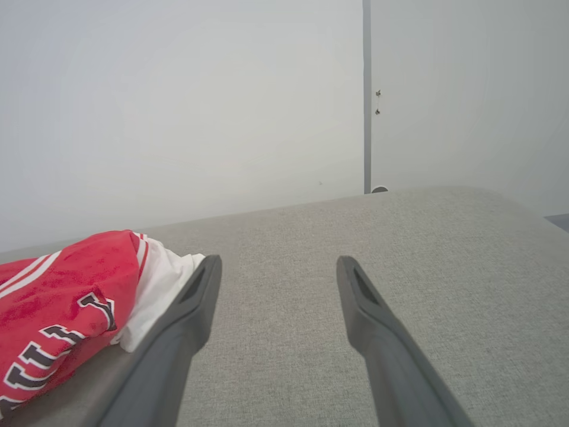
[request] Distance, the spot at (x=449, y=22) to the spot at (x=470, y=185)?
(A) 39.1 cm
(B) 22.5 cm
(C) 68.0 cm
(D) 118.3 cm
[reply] A
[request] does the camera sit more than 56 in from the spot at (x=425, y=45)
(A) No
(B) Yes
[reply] A
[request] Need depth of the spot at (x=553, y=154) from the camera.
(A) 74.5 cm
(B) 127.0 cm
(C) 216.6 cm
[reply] A
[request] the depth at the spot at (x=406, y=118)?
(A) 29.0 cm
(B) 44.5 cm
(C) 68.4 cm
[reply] C
